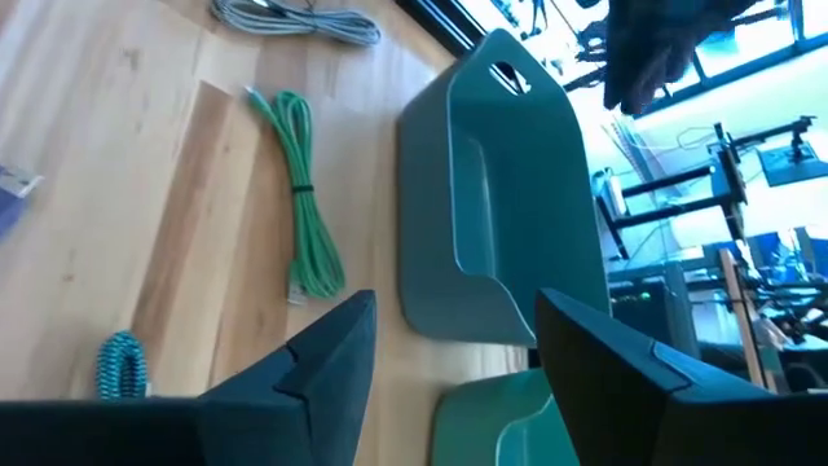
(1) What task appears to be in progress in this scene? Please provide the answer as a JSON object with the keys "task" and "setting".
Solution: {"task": "apparently sorting or picking up bundled cables, possibly to place them in bins", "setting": "wooden tabletop in a workspace"}
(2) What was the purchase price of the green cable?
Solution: The photo cannot show that.
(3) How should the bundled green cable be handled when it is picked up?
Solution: Grip it gently around the middle of the bundle.
(4) Must the end effector translate rightward to align with the spot near [498, 194]? (yes/no)
Solution: Yes
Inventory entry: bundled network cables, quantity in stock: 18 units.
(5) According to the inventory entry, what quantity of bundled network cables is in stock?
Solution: 18 units
